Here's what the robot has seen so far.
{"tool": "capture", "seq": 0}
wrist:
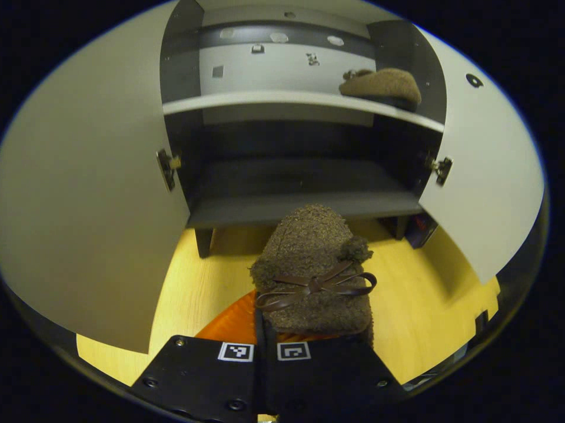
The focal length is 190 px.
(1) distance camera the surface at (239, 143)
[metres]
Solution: 0.44
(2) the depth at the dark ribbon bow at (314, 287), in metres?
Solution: 0.11
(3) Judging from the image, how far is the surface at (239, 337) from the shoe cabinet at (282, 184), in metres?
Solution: 0.27
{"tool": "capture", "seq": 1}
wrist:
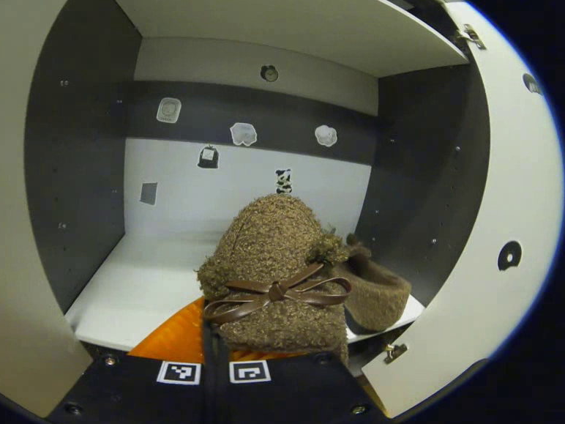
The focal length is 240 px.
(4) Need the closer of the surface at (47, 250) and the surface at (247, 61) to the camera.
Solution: surface at (47, 250)
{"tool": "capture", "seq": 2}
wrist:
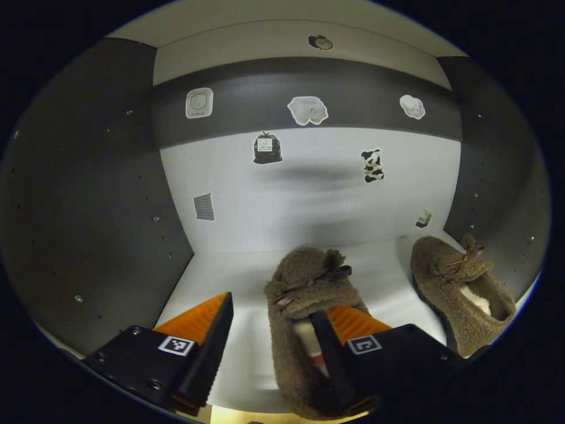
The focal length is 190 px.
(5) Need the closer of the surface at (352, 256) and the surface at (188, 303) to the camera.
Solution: surface at (188, 303)
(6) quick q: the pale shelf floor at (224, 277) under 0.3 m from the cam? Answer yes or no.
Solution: yes
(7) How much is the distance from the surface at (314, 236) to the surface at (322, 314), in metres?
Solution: 0.18
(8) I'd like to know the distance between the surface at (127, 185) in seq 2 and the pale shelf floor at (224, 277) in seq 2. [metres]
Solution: 0.19
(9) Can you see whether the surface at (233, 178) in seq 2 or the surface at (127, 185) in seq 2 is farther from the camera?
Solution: surface at (233, 178) in seq 2
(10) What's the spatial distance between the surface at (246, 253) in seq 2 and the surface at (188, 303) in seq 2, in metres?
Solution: 0.13
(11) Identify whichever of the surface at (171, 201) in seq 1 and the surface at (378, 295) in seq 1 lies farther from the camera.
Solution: surface at (171, 201) in seq 1
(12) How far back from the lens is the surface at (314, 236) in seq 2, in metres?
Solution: 0.28
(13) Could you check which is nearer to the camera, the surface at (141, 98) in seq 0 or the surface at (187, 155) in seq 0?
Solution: surface at (141, 98) in seq 0
